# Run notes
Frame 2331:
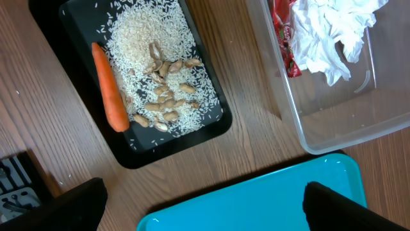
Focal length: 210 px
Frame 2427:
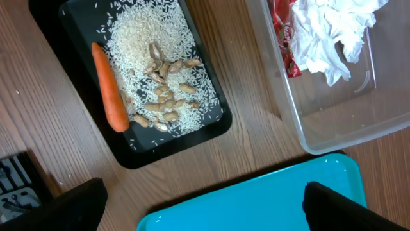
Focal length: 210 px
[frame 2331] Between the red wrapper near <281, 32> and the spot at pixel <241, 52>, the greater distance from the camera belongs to the spot at pixel <241, 52>.
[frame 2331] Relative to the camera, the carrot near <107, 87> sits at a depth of thirty centimetres.
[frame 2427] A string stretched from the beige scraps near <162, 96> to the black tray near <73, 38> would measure fifteen centimetres.
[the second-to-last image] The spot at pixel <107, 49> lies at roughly thirty centimetres from the camera.
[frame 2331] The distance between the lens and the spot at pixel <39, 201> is thirty-four centimetres.
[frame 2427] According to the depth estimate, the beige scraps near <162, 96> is thirty-two centimetres from the camera.
